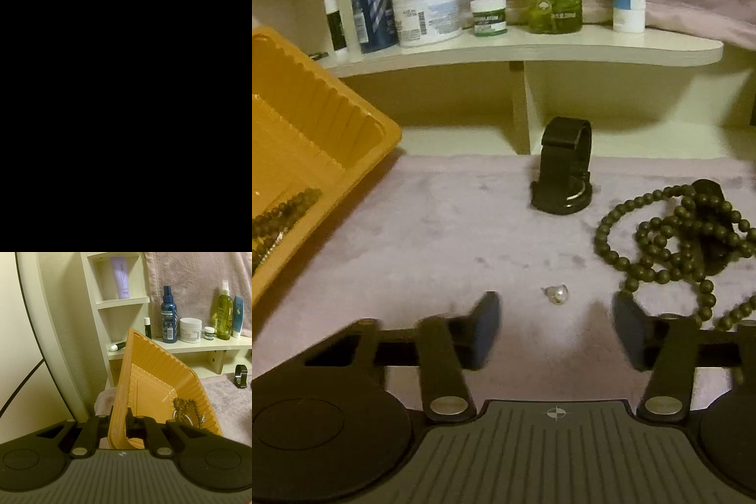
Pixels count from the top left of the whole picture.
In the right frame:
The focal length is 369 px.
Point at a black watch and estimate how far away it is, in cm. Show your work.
Position in the image: (564, 173)
Opposite edges: (561, 116), (561, 215)
Size in the image = 215 - 116 = 99 px
Physical size ~ 6.7 cm
Distance from the camera = focal length * physical size / size in the image = 369 * 6.7 / 99 = 25.0 cm
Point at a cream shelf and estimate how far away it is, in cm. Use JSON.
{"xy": [557, 46], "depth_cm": 25.0}
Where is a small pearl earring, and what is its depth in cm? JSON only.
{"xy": [557, 294], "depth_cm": 18.6}
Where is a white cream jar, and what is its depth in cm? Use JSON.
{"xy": [427, 12], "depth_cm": 26.6}
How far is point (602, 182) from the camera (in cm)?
26.7
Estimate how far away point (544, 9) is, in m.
0.263
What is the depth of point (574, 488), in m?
0.038
